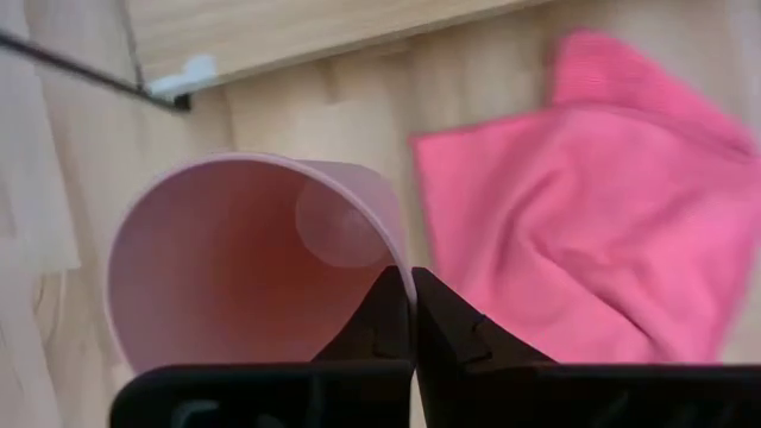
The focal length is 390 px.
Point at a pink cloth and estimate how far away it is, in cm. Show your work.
Location: (592, 201)
Edge pixels: (482, 125), (735, 309)
Apparent size = sqrt((735 - 482)**2 + (309 - 125)**2) = 313 px
Actual size ~ 21.1 cm
Distance = focal length * actual size / apparent size = 390 * 21.1 / 313 = 26.3 cm
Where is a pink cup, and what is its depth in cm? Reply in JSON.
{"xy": [209, 290], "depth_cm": 12.4}
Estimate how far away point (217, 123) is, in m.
0.282
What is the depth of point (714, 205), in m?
0.250
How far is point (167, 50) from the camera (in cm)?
23.5
